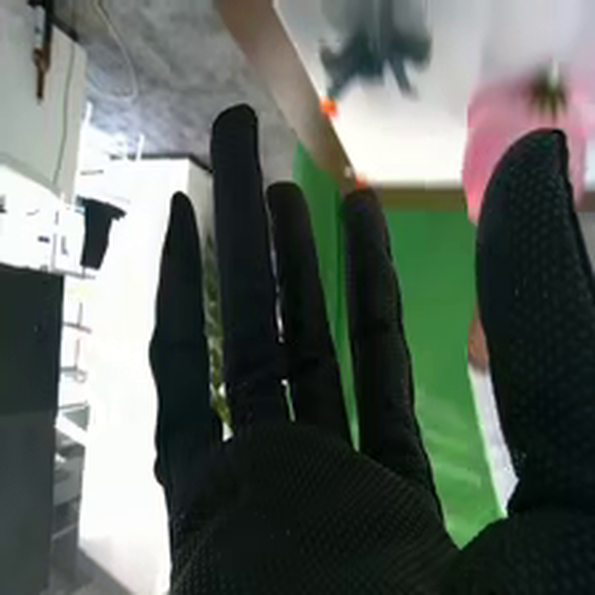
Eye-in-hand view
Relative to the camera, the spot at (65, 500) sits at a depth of 272.8 centimetres.
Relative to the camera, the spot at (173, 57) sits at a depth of 142.3 centimetres.
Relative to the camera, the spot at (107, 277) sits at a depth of 251.2 centimetres.
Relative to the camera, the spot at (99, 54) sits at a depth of 151.4 centimetres.
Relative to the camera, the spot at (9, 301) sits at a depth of 51.8 centimetres.
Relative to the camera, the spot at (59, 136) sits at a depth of 148.5 centimetres.
